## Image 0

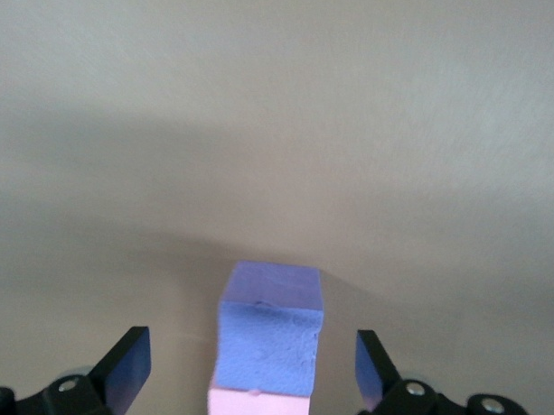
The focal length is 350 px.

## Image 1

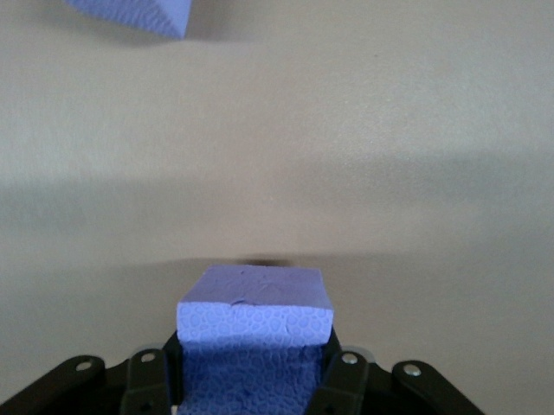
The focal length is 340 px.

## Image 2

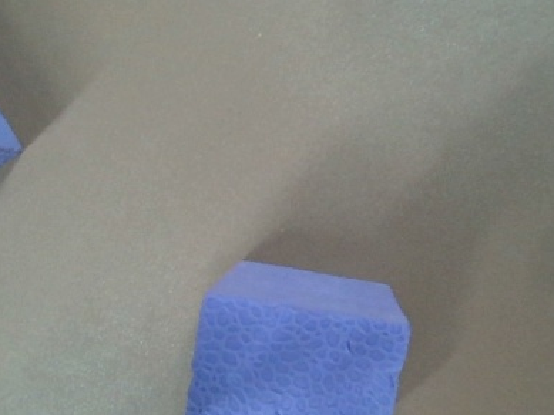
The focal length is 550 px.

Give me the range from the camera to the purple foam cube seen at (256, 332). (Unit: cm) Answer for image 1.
In camera coordinates, the purple foam cube seen at (256, 332) has a depth of 12.2 centimetres.
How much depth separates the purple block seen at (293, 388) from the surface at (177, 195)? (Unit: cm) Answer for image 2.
The front-to-back separation from the purple block seen at (293, 388) back to the surface at (177, 195) is 6.2 centimetres.
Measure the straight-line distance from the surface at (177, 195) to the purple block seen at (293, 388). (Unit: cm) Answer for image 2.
A string stretched from the surface at (177, 195) to the purple block seen at (293, 388) would measure 9.3 centimetres.
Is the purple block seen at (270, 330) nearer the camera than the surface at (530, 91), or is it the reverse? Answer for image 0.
Of the purple block seen at (270, 330) and the surface at (530, 91), the lower depth value goes to the purple block seen at (270, 330).
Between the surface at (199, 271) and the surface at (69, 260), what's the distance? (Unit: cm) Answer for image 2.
The surface at (199, 271) and the surface at (69, 260) sit about 5.2 centimetres from each other.
